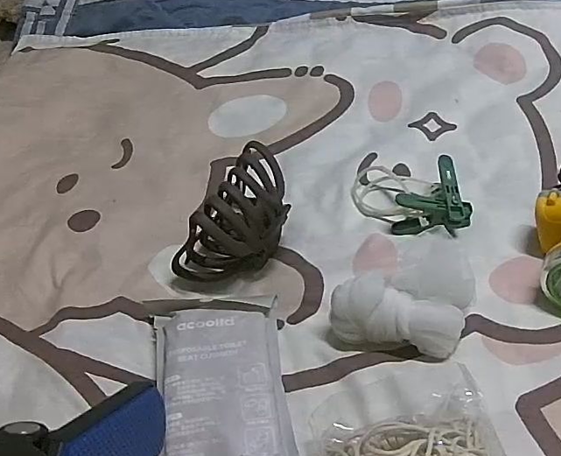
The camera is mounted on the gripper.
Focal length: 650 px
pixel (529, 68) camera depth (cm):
50.6
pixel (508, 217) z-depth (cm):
41.2
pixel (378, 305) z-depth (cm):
33.9
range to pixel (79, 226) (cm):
44.4
